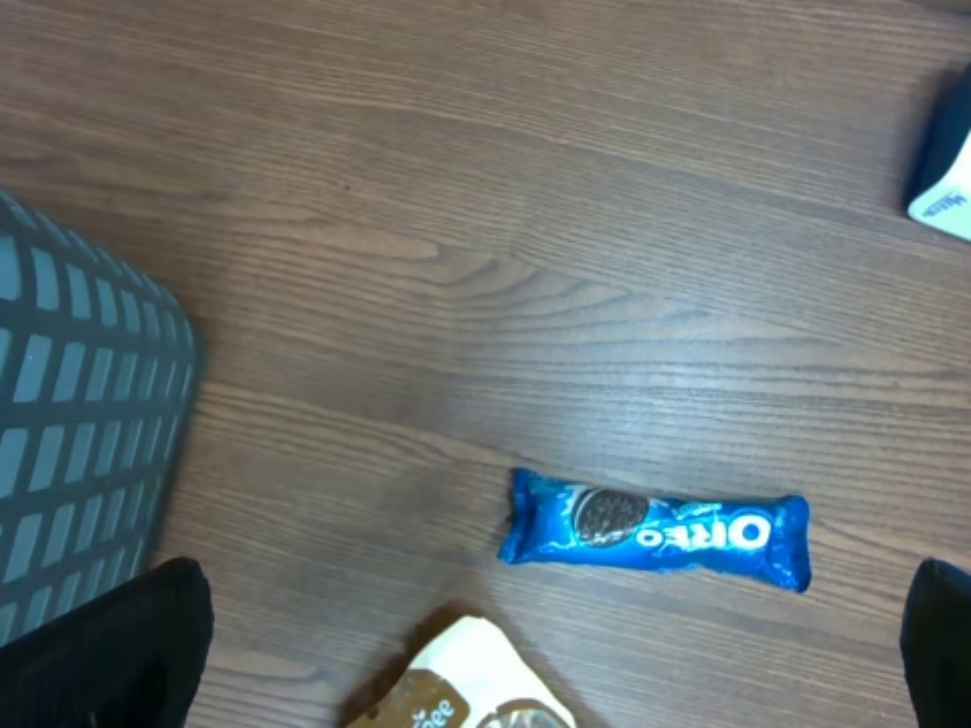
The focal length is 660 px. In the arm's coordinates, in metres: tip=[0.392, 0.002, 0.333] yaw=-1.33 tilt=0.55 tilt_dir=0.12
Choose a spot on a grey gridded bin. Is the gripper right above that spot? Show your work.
Grey gridded bin: pixel (47, 344)
Where the gripper would land: (508, 461)
Gap right in the picture ≈ -0.173 m
Gap up in the picture ≈ 0.052 m
Picture right, in the arm's axes = (cos(yaw), sin(yaw)) = (cos(-1.33), sin(-1.33)) = (0.238, -0.971)
Picture up, in the arm's axes = (-sin(yaw), cos(yaw)) = (0.971, 0.238)
Move = gap right × picture right + gap up × picture up = -0.173 × (0.238, -0.971) + 0.052 × (0.971, 0.238) = (0.009, 0.180) m
Goal = tip + move = (0.392, 0.002) + (0.009, 0.180) = (0.401, 0.182) m
Distance to move = √(0.009² + 0.180²) = 0.180 m
Lined up (within 0.02 m)? 0.180 ≥ 0.02, so no
